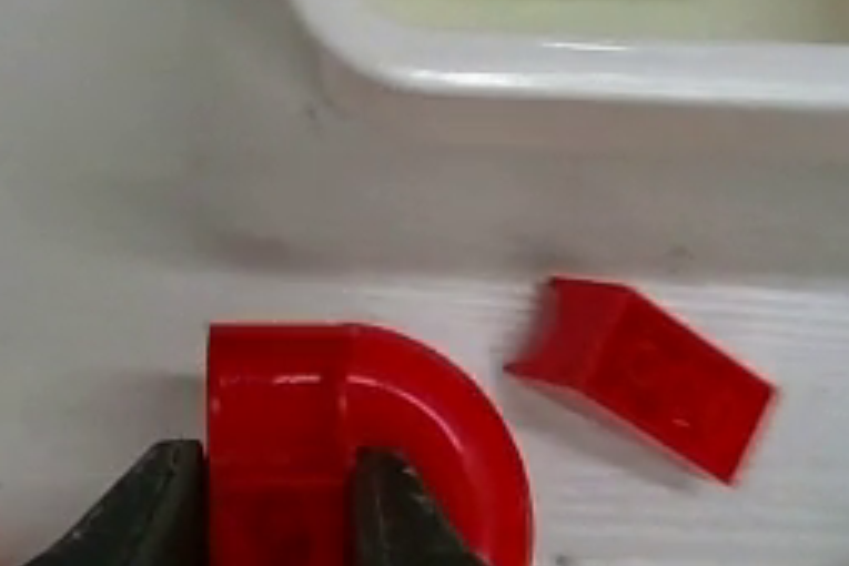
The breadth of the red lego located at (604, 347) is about 1.6 cm.
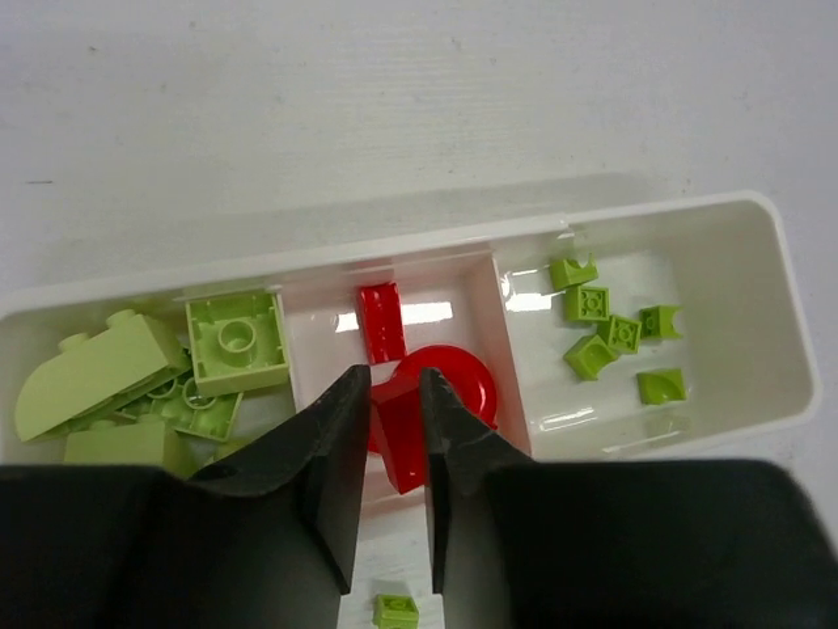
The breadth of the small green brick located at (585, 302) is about 2.0 cm.
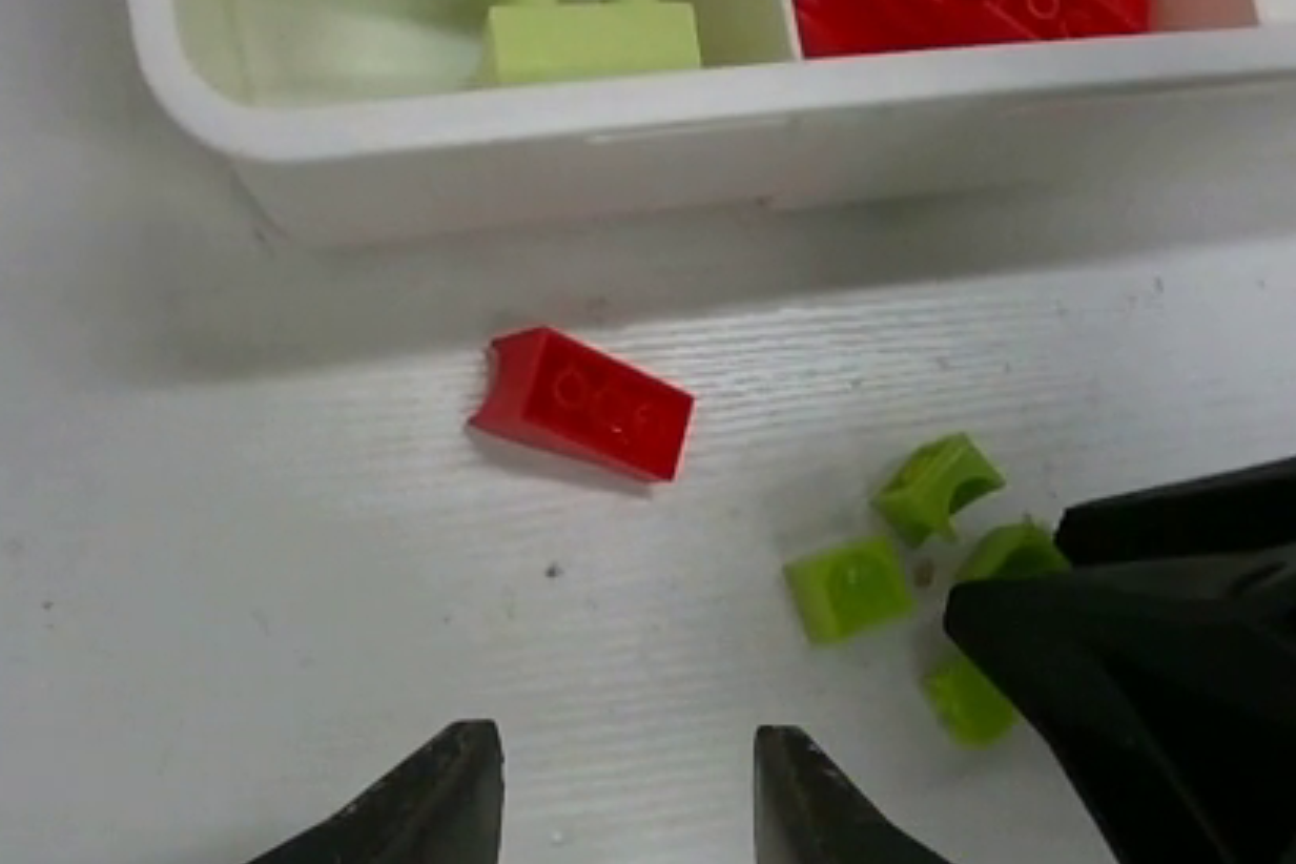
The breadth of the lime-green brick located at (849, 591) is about 2.0 cm.
